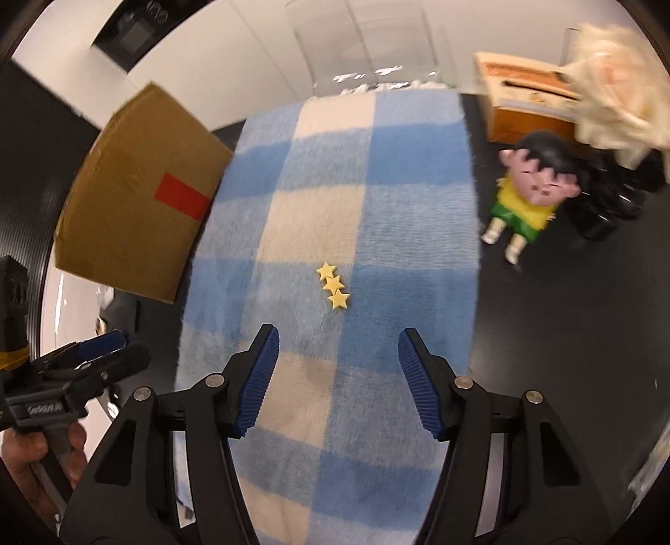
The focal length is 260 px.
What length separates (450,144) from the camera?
0.900ft

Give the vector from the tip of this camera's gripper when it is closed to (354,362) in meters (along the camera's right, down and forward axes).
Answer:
(0.017, 0.061, 0.119)

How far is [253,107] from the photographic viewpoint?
1210 millimetres

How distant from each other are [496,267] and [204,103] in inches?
63.66

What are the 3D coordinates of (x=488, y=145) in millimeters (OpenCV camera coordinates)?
(194, -153, 262)

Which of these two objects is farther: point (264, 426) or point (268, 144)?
point (268, 144)

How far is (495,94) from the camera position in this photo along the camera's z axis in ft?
0.68

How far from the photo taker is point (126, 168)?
0.793 ft

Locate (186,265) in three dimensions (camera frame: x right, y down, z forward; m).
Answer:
(-0.248, 0.000, 0.379)

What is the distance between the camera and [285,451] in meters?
0.24

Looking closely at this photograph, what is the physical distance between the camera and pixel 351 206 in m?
0.30

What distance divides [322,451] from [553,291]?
298mm

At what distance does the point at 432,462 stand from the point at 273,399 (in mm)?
189

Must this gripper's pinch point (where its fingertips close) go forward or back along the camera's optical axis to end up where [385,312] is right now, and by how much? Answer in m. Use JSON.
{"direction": "forward", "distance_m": 0.122}

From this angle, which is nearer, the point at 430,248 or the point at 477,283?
the point at 477,283

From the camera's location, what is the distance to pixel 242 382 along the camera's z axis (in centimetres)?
7.9

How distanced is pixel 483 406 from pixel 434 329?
176 millimetres

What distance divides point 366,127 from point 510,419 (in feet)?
1.19

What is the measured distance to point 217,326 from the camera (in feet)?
1.05

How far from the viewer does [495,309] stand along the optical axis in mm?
215

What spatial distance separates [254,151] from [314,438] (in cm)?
42.9

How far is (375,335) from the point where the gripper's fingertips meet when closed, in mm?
129

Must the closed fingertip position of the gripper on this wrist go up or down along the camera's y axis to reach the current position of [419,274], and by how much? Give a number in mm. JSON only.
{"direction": "up", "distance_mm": 28}

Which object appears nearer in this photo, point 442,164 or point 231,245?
point 442,164

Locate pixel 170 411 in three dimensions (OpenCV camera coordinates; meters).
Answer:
(-0.055, 0.048, 0.062)

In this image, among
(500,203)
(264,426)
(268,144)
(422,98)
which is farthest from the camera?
(268,144)

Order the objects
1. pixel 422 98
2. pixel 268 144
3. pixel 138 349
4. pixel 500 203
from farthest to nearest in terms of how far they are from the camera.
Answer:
pixel 268 144
pixel 422 98
pixel 500 203
pixel 138 349
